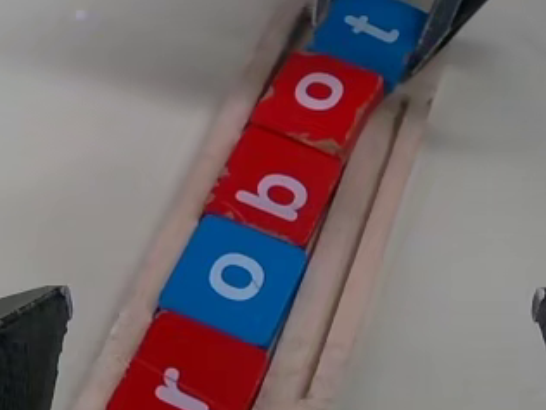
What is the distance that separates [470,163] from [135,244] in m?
0.099

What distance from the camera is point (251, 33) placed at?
0.749ft

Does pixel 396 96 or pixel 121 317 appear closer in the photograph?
pixel 121 317

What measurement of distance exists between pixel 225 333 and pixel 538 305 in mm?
85

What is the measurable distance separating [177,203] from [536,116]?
11.2cm

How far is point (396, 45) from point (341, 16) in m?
0.020

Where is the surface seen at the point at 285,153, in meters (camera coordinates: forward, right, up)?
(0.199, 0.004, 0.015)

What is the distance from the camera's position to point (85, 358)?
0.168 m

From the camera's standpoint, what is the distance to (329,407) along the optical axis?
0.161 metres

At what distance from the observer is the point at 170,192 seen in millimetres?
195

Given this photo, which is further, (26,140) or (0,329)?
(26,140)

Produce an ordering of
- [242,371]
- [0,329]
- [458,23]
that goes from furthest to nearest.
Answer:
[458,23] > [242,371] > [0,329]

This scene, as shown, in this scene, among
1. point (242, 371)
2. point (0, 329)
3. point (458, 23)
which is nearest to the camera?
point (0, 329)

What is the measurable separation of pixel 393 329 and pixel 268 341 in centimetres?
3.3

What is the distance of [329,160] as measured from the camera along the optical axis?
19.8cm

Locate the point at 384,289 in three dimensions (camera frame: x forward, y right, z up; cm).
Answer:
(18.0, 2.9, -2.3)

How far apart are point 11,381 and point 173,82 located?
0.505ft

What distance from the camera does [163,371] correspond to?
16.0 centimetres

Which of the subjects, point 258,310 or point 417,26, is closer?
point 258,310

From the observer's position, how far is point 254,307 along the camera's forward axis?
0.172 meters

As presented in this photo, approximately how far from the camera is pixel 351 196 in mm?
194

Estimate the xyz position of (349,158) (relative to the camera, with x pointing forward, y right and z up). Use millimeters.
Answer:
(203, 22, 13)

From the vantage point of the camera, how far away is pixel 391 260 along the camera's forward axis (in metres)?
0.185
